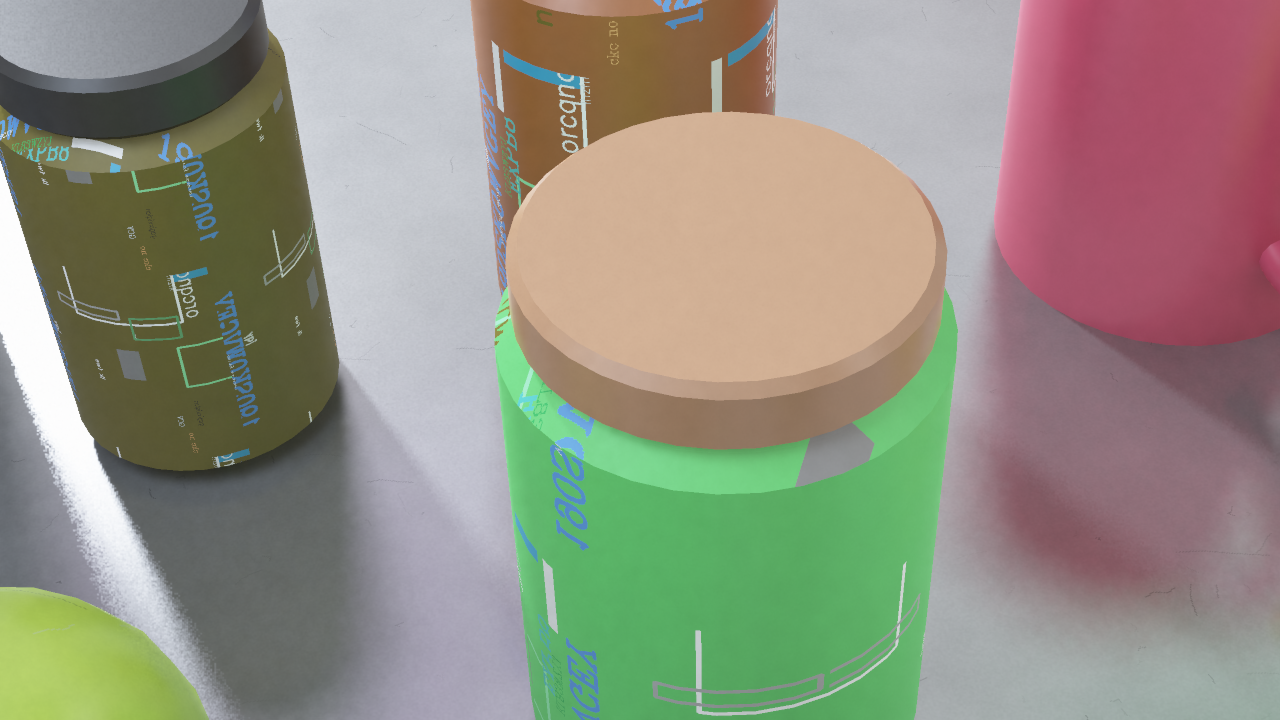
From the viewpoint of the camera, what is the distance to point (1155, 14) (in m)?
0.437

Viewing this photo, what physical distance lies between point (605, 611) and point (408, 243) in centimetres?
20.7

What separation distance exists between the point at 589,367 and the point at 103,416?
18.8cm

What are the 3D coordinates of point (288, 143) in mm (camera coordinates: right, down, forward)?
(-77, -47, 433)

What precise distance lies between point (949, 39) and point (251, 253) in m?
0.252

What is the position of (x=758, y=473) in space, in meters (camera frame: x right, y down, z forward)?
(0.019, 0.018, 0.319)

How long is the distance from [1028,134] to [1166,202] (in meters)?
0.040

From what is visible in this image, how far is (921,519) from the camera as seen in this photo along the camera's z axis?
0.351m

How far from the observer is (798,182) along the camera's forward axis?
0.345 m

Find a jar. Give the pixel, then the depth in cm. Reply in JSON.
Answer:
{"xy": [168, 223], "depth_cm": 41.6}

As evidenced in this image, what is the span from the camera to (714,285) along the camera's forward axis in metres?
0.326

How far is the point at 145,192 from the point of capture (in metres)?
0.409

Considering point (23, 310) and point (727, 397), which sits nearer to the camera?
point (727, 397)

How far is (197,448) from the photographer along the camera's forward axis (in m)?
0.461

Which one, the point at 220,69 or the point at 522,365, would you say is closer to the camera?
the point at 522,365

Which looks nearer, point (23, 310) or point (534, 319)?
point (534, 319)

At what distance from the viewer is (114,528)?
0.461 metres

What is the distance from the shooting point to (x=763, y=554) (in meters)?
0.329
